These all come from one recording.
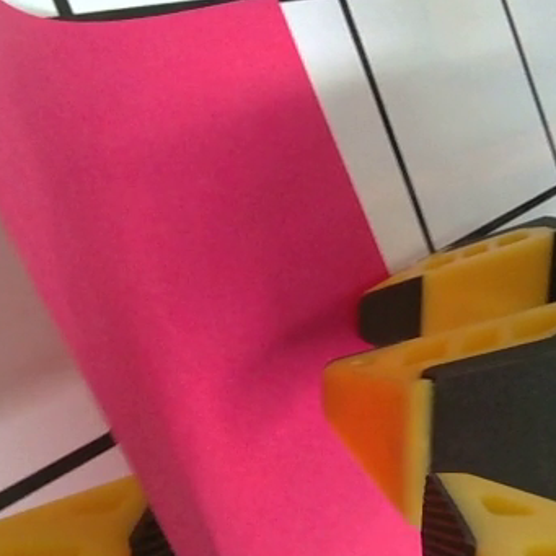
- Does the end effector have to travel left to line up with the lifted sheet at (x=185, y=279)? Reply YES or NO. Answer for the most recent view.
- YES
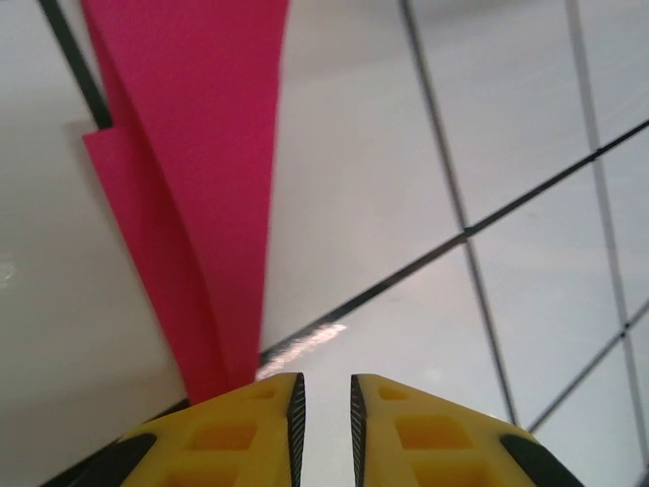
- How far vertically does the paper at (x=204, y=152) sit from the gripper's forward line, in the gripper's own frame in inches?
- up 1.9 inches
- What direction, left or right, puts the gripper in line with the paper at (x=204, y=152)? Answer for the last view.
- left
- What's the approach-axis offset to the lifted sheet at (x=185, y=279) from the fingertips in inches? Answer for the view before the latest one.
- about 3.2 inches
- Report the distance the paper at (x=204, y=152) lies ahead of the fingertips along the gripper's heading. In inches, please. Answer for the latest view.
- about 1.2 inches
